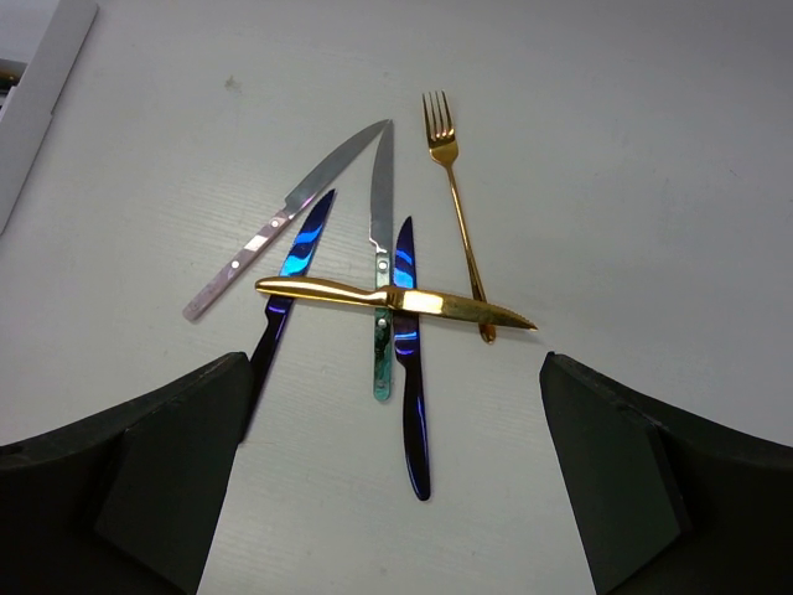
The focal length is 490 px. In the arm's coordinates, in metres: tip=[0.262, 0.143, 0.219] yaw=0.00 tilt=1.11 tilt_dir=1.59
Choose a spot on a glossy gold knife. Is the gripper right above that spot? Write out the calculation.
Glossy gold knife: pixel (394, 298)
Spot straight below the gripper: (414, 397)
Offset right in the picture ≈ -0.013 m
Offset up in the picture ≈ 0.073 m
Picture right, in the arm's axes = (cos(yaw), sin(yaw)) = (cos(0.00), sin(0.00)) = (1.000, 0.000)
Picture up, in the arm's axes = (-sin(yaw), cos(yaw)) = (0.000, 1.000)
Move = offset right × picture right + offset up × picture up = -0.013 × (1.000, 0.000) + 0.073 × (0.000, 1.000) = (-0.013, 0.073) m
New position = tip + move = (0.262, 0.143) + (-0.013, 0.073) = (0.249, 0.216) m
Distance to move = √((-0.013)² + 0.073²) = 0.074 m
Lined up (within 0.02 m)? 0.074 ≥ 0.02, so no
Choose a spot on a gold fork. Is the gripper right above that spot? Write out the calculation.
Gold fork: pixel (439, 123)
Spot straight below the gripper: (414, 397)
Offset right in the picture ≈ 0.025 m
Offset up in the picture ≈ 0.226 m
Picture right, in the arm's axes = (cos(yaw), sin(yaw)) = (cos(0.00), sin(0.00)) = (1.000, 0.000)
Picture up, in the arm's axes = (-sin(yaw), cos(yaw)) = (0.000, 1.000)
Move = offset right × picture right + offset up × picture up = 0.025 × (1.000, 0.000) + 0.226 × (0.000, 1.000) = (0.025, 0.226) m
New position = tip + move = (0.262, 0.143) + (0.025, 0.226) = (0.287, 0.369) m
Distance to move = √(0.025² + 0.226²) = 0.227 m
Lined up (within 0.02 m)? 0.227 ≥ 0.02, so no
